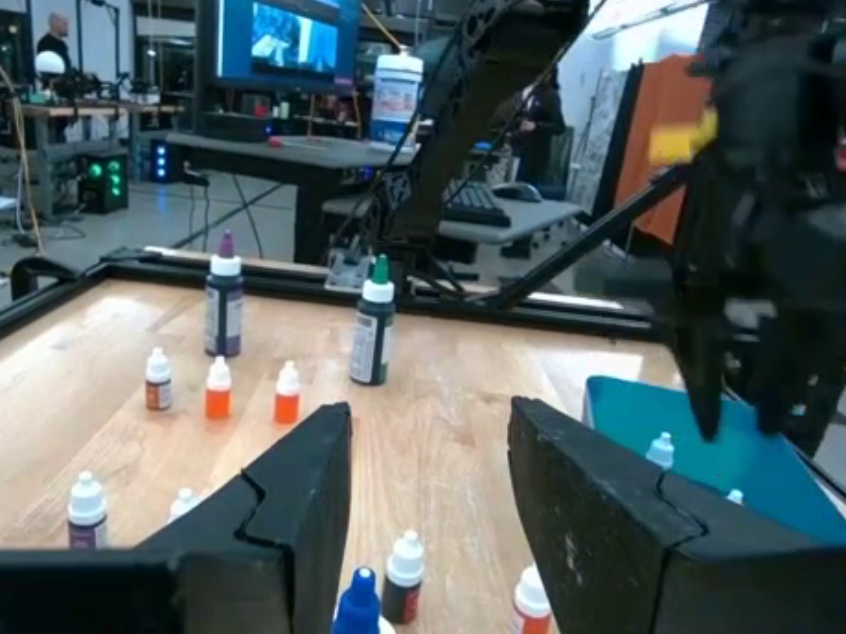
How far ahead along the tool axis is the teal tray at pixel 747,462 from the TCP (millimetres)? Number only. 288
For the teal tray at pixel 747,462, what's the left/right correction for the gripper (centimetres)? right: 27.6
